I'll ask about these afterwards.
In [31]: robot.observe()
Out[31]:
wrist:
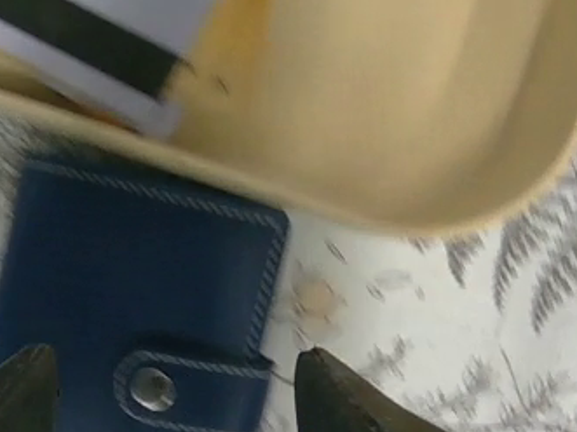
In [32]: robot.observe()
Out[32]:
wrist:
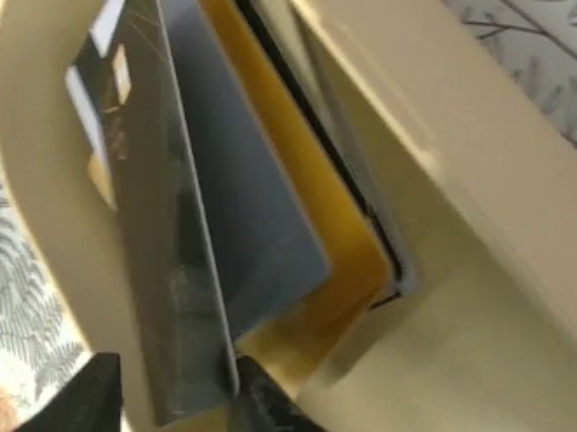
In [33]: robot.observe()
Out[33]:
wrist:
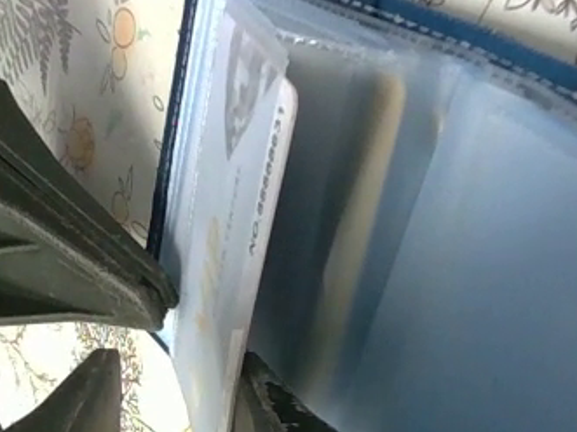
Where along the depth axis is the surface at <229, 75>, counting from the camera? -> approximately 14.5 centimetres
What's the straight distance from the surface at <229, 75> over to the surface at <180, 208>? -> approximately 3.8 centimetres
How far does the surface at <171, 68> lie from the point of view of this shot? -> approximately 19.4 centimetres
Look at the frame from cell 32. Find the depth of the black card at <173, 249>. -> approximately 14.3 centimetres
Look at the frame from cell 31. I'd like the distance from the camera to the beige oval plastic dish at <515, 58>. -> approximately 21.6 centimetres
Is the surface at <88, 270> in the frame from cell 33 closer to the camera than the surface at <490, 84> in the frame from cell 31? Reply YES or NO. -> YES
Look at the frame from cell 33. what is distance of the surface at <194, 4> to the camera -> approximately 17.8 centimetres
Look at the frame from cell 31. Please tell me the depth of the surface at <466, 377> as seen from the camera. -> approximately 21.8 centimetres
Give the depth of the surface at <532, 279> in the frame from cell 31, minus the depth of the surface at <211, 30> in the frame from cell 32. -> 6.9 centimetres
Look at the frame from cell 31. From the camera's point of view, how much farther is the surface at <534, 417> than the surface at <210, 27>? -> approximately 3.3 centimetres
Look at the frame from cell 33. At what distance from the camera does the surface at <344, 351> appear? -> approximately 13.7 centimetres
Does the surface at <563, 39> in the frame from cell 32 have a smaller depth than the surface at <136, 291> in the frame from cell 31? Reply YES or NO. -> YES
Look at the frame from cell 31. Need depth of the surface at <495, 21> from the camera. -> approximately 21.6 centimetres
